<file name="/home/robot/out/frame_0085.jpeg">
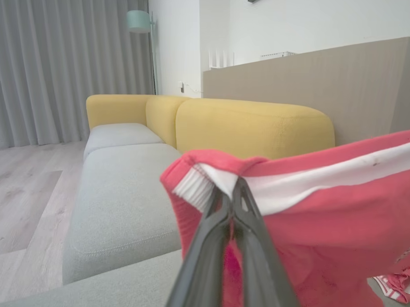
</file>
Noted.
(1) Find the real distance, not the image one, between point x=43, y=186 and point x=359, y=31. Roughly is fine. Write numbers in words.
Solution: Two hundred thirty-three centimetres
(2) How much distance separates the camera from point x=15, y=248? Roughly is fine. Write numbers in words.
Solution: One hundred ten centimetres
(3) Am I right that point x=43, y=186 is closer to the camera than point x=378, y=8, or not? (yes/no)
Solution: No
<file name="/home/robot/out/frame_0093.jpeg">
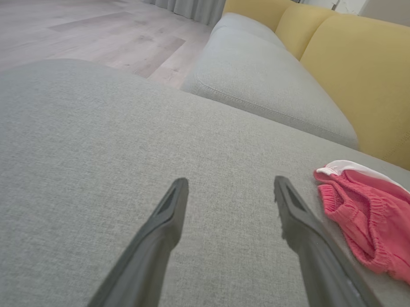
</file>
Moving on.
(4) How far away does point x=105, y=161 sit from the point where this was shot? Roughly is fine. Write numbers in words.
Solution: Twenty-two centimetres
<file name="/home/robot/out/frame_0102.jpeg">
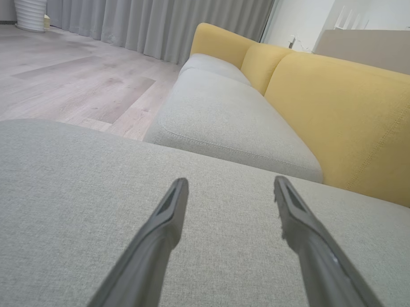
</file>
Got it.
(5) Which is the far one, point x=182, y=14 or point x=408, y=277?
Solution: Point x=182, y=14
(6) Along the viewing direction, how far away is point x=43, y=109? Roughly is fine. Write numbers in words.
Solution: One hundred twenty centimetres
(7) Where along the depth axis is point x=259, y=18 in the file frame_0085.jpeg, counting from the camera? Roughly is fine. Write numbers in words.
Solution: One hundred fifty-five centimetres
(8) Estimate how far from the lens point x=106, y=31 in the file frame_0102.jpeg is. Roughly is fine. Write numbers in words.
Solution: Three hundred forty-two centimetres
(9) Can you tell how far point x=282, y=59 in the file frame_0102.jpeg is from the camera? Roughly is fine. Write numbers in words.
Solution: One hundred forty-four centimetres
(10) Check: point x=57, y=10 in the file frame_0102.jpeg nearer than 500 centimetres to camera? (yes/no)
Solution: Yes
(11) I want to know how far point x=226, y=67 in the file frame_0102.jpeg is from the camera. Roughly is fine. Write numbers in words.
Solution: Two hundred nine centimetres
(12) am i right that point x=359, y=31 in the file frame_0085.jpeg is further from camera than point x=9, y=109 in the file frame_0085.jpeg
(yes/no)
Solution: No
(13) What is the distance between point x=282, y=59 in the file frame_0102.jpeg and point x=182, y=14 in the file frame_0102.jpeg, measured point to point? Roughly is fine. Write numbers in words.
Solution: Two hundred fifty-one centimetres
